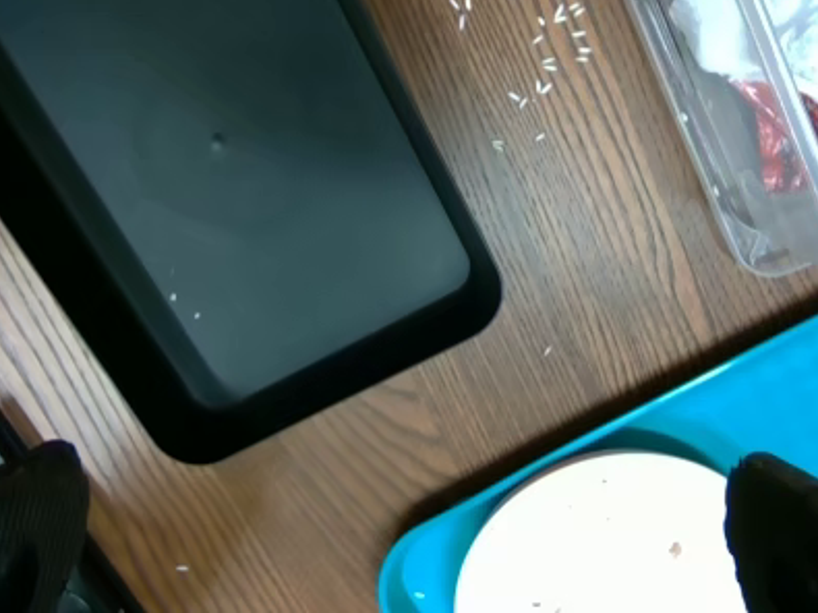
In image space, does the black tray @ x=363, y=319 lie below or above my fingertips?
The black tray @ x=363, y=319 appears above the fingertips in the picture.
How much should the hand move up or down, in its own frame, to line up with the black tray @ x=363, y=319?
It's 12.1 cm down.
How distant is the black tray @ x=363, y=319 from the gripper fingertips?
It measures 26.1 cm.
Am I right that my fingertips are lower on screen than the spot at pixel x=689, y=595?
No.
